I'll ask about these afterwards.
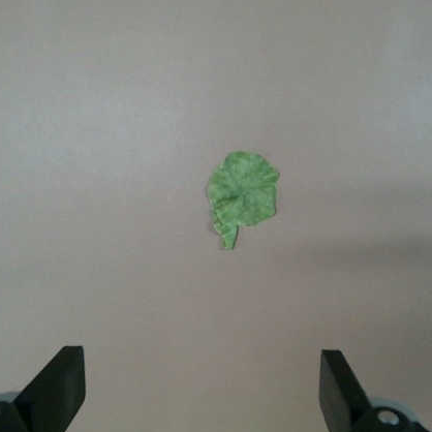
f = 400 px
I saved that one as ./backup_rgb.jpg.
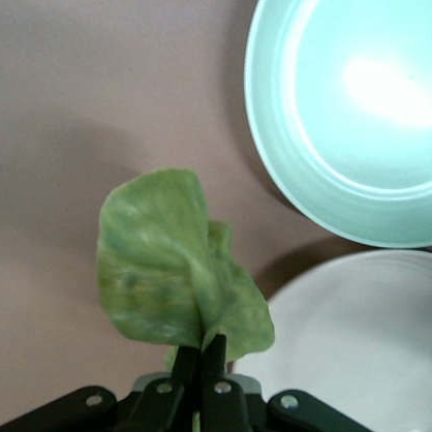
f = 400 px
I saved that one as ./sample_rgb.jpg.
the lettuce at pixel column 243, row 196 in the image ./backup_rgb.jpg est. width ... 12.2 cm
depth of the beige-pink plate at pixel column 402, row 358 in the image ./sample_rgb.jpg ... 29.7 cm
